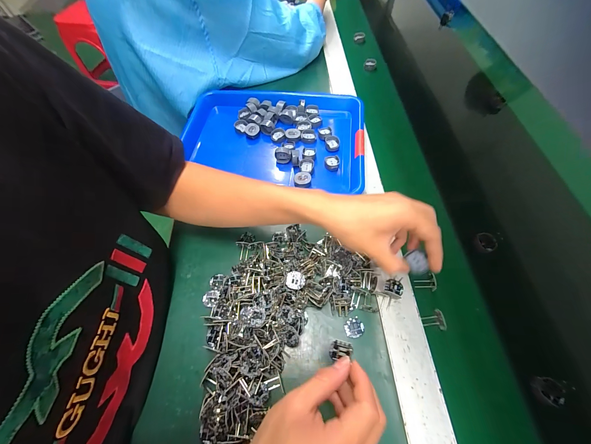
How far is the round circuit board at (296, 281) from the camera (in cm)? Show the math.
Opposite edges: (285, 280), (305, 280)
Physical size ~ 2.6 cm
Size in the image = 305 - 285 = 20 px
Focal length ~ 250 px
Depth = focal length * physical size / size in the image = 250 * 2.6 / 20 = 32.5 cm
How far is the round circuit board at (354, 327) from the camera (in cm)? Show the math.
Opposite edges: (354, 317), (354, 338)
Physical size ~ 2.7 cm
Size in the image = 338 - 317 = 21 px
Depth = focal length * physical size / size in the image = 250 * 2.7 / 21 = 32.1 cm
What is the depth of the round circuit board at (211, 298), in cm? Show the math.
Opposite edges: (202, 297), (219, 297)
Physical size ~ 2.3 cm
Size in the image = 219 - 202 = 17 px
Depth = focal length * physical size / size in the image = 250 * 2.3 / 17 = 33.8 cm
